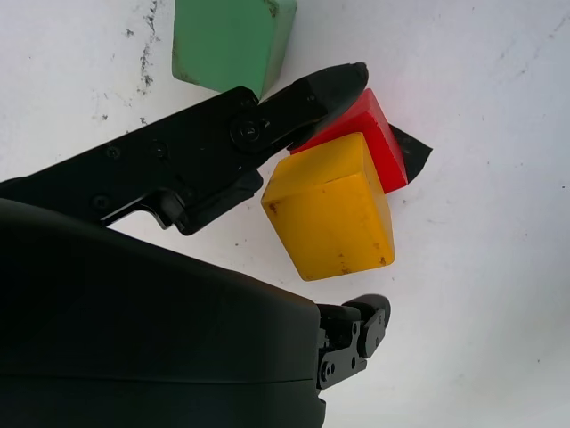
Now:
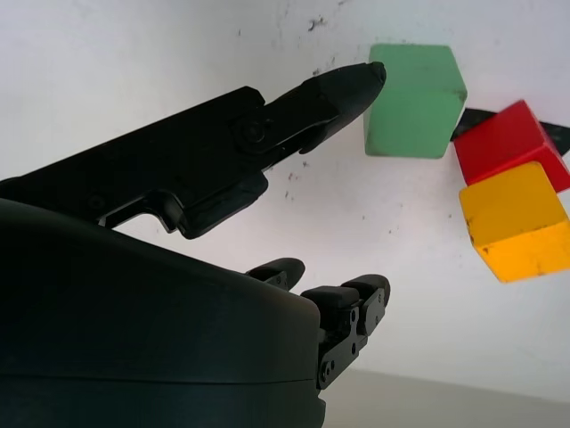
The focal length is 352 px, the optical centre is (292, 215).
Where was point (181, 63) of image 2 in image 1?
out of view
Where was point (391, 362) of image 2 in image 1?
out of view
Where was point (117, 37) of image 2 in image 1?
out of view
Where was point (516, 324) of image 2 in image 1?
[377, 416]
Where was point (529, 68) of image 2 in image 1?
[376, 49]
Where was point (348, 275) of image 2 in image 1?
hidden
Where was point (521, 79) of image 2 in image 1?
[369, 62]
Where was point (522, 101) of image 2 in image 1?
[370, 90]
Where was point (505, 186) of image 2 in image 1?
[322, 152]
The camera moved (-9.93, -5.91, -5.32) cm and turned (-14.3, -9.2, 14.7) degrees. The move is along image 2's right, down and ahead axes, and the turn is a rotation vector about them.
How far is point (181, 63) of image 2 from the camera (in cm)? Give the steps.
Match in image 1: out of view, so can't triangulate
Depth by eye: about 23.5 cm
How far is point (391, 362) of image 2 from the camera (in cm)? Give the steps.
Match in image 1: out of view, so can't triangulate
Depth by eye: about 66.2 cm
